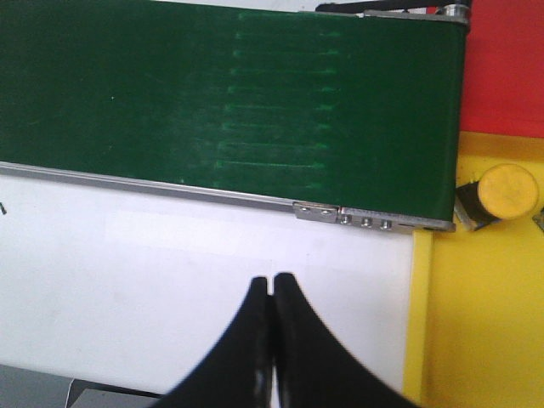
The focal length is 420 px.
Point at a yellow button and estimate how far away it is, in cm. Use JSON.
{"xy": [507, 187], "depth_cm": 28.0}
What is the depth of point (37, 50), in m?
0.343
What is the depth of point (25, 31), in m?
0.348
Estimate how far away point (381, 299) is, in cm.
35.0
